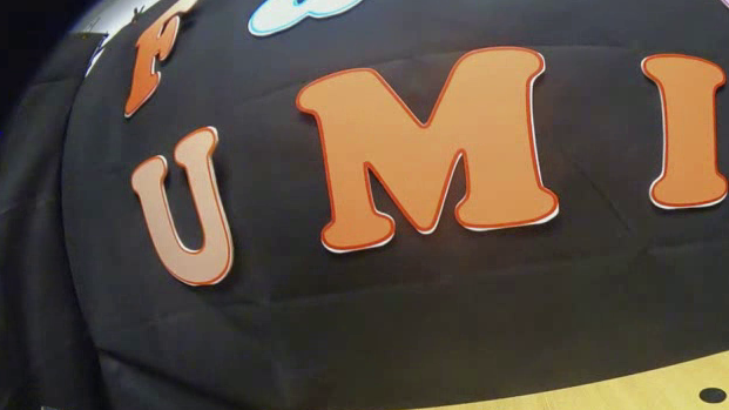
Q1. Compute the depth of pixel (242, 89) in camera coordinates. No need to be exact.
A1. About 61 centimetres

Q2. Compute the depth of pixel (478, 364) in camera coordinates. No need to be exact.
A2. About 59 centimetres

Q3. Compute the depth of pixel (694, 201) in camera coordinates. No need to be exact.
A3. About 45 centimetres

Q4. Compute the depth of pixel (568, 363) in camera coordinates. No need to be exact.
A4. About 55 centimetres

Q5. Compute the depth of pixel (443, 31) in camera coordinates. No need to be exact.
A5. About 52 centimetres

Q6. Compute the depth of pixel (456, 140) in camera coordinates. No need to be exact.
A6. About 53 centimetres

